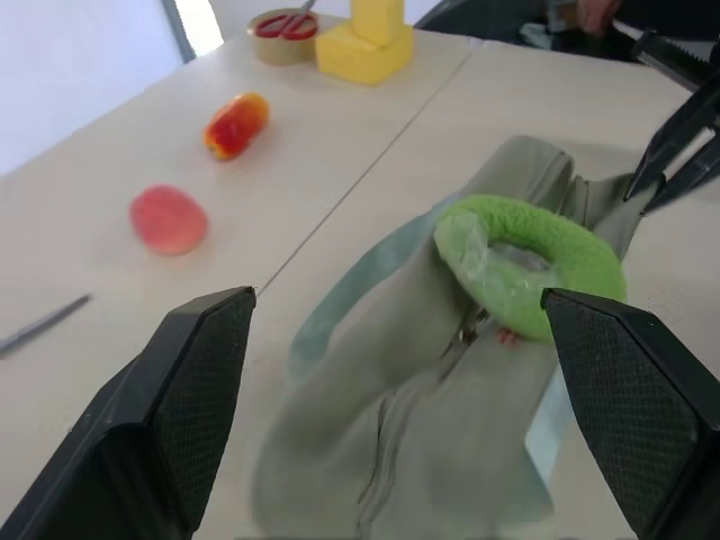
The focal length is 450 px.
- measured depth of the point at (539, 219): 193mm
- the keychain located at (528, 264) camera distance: 192mm
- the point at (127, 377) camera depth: 64mm
